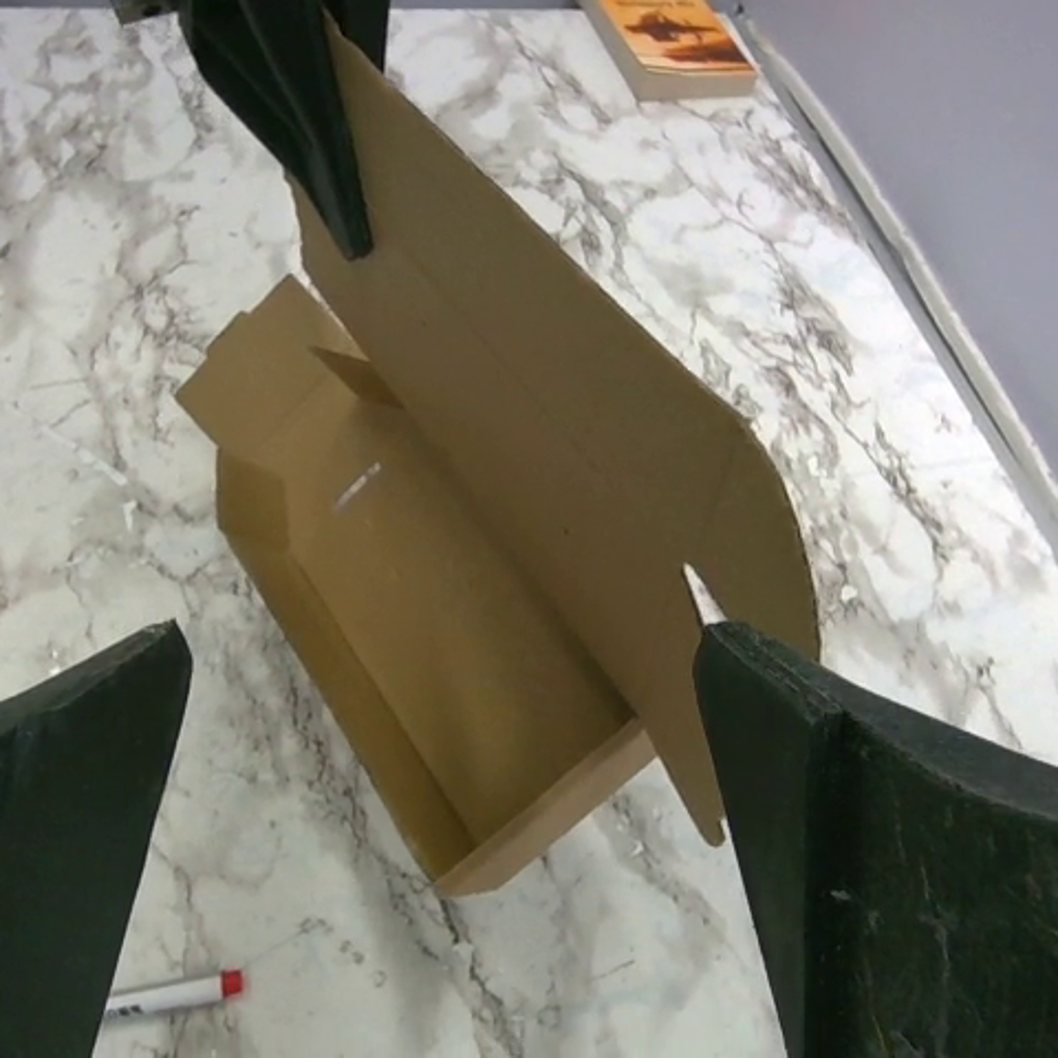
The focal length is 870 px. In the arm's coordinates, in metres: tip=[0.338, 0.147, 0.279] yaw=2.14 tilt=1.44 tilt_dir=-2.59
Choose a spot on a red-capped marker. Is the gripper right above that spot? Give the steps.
Red-capped marker: pixel (219, 986)
Where the gripper would land: (377, 902)
Offset right in the image ≈ -0.062 m
Offset up in the image ≈ -0.033 m
Image right, in the arm's axes = (cos(yaw), sin(yaw)) = (cos(2.14), sin(2.14)) = (-0.539, 0.842)
Image up, in the arm's axes = (-sin(yaw), cos(yaw)) = (-0.842, -0.539)
Move = offset right × image right + offset up × image up = -0.062 × (-0.539, 0.842) + (-0.033) × (-0.842, -0.539) = (0.061, -0.034) m
Target = tip + move = (0.338, 0.147) + (0.061, -0.034) = (0.399, 0.113) m
Distance to move = √(0.061² + (-0.034)²) = 0.070 m
Lined up (within 0.02 m)? 0.070 ≥ 0.02, so no
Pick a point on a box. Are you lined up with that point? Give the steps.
Box: pixel (576, 474)
Where the gripper would land: (377, 902)
Offset right in the image ≈ 0.038 m
Offset up in the image ≈ 0.066 m
Image right, in the arm's axes = (cos(yaw), sin(yaw)) = (cos(2.14), sin(2.14)) = (-0.539, 0.842)
Image up, in the arm's axes = (-sin(yaw), cos(yaw)) = (-0.842, -0.539)
Move = offset right × image right + offset up × image up = 0.038 × (-0.539, 0.842) + 0.066 × (-0.842, -0.539) = (-0.076, -0.004) m
Target = tip + move = (0.338, 0.147) + (-0.076, -0.004) = (0.262, 0.143) m
Distance to move = √((-0.076)² + (-0.004)²) = 0.076 m
Lined up (within 0.02 m)? 0.076 ≥ 0.02, so no
